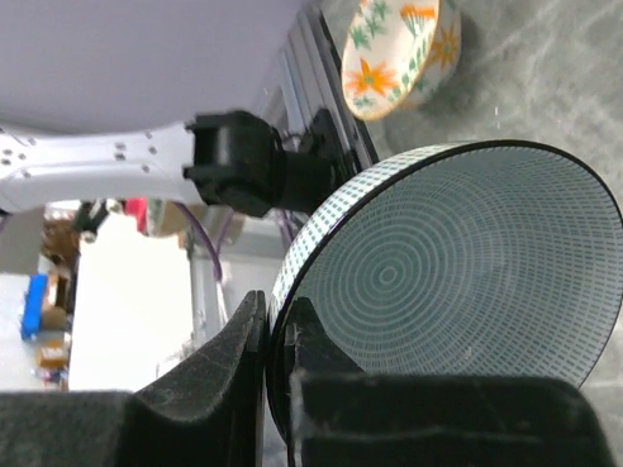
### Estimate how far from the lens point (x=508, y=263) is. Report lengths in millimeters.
170 mm

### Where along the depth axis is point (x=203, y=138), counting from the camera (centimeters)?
44.7 cm

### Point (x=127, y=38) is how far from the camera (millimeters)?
660 mm

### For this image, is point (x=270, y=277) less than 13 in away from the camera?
nope

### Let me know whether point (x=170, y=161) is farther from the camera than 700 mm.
nope

